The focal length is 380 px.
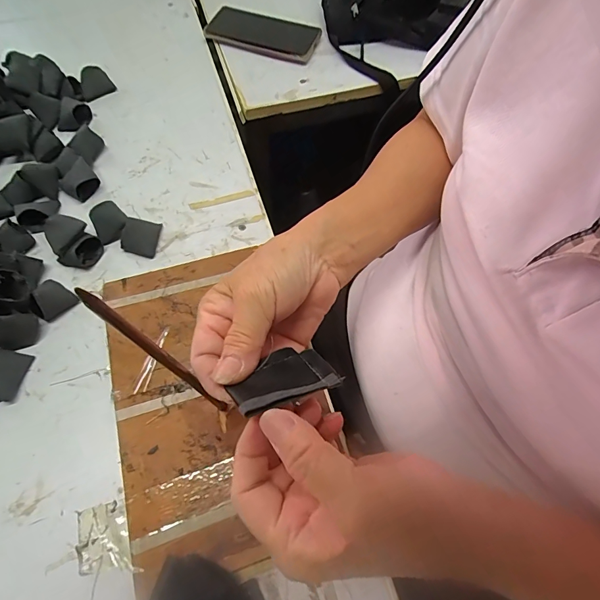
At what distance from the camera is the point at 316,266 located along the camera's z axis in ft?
0.784

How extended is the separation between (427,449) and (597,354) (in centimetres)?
15.6

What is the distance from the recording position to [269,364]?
0.221 meters

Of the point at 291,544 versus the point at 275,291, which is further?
the point at 275,291

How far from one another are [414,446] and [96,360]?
11.63 inches

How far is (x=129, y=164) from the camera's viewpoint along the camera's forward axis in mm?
468

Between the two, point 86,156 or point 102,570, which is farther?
point 86,156

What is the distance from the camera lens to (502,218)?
21.2 cm

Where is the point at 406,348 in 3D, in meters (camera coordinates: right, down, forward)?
(0.093, 0.042, 0.335)

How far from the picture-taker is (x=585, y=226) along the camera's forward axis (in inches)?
7.03

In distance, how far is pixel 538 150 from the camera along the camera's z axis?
0.654 ft

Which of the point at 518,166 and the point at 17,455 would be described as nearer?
the point at 518,166

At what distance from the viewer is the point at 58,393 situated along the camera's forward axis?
350 millimetres

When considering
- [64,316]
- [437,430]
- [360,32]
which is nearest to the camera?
[437,430]

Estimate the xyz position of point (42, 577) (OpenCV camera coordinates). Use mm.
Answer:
(-195, 210, 291)

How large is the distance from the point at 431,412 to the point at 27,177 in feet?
1.580

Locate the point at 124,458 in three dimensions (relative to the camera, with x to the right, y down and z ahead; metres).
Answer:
(-0.145, 0.131, 0.317)

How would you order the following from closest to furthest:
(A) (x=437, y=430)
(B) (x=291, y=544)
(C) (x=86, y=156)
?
(B) (x=291, y=544), (A) (x=437, y=430), (C) (x=86, y=156)

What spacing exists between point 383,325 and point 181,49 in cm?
50.1

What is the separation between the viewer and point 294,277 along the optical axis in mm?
227

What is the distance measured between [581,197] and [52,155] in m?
0.521

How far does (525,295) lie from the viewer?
0.676 feet

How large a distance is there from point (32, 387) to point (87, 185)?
22.5 cm
